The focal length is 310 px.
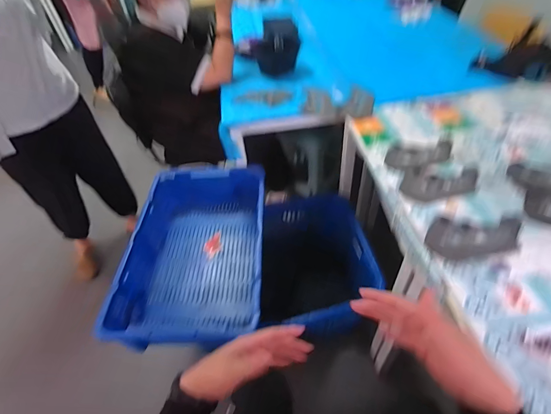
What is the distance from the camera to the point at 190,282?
3.653ft

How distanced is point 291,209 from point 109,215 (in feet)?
3.08

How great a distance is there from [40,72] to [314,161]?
1209 millimetres

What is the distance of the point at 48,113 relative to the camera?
1113 mm

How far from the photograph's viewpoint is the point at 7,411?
1.50 meters

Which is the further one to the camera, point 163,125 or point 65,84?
point 163,125

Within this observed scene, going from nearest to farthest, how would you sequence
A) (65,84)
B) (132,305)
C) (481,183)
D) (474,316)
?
(474,316)
(481,183)
(132,305)
(65,84)

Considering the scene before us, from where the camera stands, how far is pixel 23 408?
152.6cm

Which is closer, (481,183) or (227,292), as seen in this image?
(481,183)

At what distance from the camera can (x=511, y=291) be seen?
1.966ft

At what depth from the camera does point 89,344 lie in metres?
1.66

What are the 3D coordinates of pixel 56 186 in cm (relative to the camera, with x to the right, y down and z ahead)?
(-92.9, -8.8, 133.2)

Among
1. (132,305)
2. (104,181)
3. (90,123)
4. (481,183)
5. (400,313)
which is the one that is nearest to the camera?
(400,313)

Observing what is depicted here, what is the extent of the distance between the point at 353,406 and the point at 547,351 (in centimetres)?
81.5

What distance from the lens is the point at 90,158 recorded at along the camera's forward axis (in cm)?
138.6

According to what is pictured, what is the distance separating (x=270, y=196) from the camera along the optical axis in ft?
6.06

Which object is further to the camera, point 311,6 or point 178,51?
point 311,6

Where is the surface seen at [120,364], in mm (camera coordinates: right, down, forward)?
(-851, 864, 1725)

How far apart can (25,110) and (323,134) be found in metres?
1.22

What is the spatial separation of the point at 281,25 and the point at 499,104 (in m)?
1.17

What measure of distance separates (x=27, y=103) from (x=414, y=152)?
4.090 ft

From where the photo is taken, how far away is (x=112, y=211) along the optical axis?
1.60m

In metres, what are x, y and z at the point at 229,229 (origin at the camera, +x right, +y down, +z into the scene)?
(-0.184, 0.090, 1.250)
